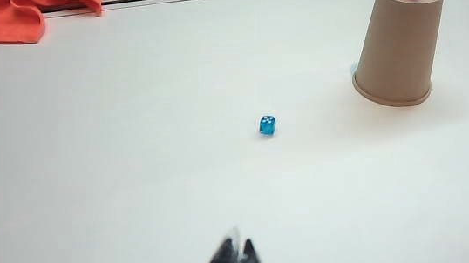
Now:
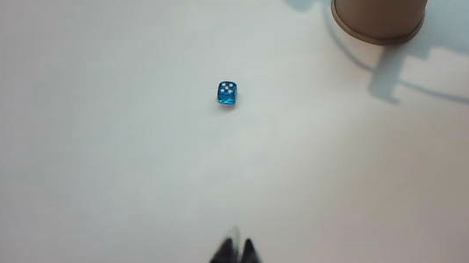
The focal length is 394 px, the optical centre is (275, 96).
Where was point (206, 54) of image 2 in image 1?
[251, 103]
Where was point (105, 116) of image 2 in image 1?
[169, 137]
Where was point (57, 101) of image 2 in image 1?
[134, 125]
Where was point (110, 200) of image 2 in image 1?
[163, 191]
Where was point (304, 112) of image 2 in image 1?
[327, 146]
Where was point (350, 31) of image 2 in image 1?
[368, 96]
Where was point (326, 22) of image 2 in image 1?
[349, 89]
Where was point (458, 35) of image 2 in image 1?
[461, 103]
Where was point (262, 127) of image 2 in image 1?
[291, 153]
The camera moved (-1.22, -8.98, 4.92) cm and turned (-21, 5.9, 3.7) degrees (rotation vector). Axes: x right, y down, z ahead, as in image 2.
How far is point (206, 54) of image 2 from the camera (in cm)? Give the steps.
Same point in image 1: (251, 103)
Lens distortion: small
Without the rotation = (251, 103) rotated by (21, -5.9, -3.7) degrees = (202, -45)
Parallax in y = -45 - 54 = -99 px
Pixels from centre = -45 - 96 = -141 px
Depth = (focal length * move down - pixels from centre * move ahead) / parallax = (394 * (-8.98) - (-141) * 4.92) / (-99) = (-3538.12 - (-693.72)) / (-99) = -2844.4 / (-99) = 28.7 cm
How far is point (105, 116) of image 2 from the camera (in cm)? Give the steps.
Same point in image 1: (169, 137)
Lens distortion: small
Without the rotation = (169, 137) rotated by (21, -5.9, -3.7) degrees = (118, -2)
Parallax in y = -2 - 116 = -118 px
Pixels from centre = -2 - 96 = -98 px
Depth = (focal length * move down - pixels from centre * move ahead) / parallax = (394 * (-8.98) - (-98) * 4.92) / (-118) = (-3538.12 - (-482.16)) / (-118) = -3055.96 / (-118) = 25.9 cm
